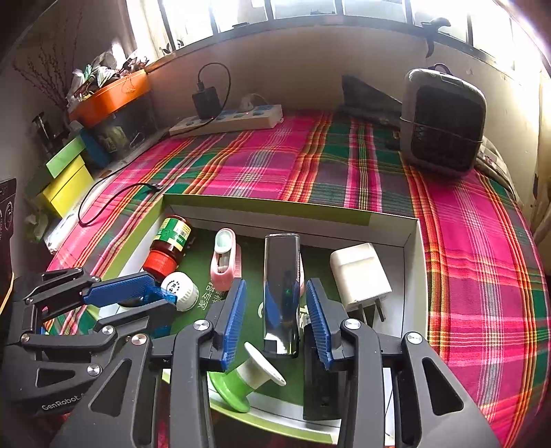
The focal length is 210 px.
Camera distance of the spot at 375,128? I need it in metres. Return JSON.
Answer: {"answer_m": 0.310}
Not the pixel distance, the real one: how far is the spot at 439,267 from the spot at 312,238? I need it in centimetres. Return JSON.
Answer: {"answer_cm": 11.5}
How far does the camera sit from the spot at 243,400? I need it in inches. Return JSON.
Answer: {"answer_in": 3.5}
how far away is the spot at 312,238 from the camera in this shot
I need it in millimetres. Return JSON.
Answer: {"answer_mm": 172}
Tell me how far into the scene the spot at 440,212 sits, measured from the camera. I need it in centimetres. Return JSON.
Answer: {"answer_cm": 17.2}
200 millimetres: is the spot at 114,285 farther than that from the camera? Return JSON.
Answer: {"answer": false}
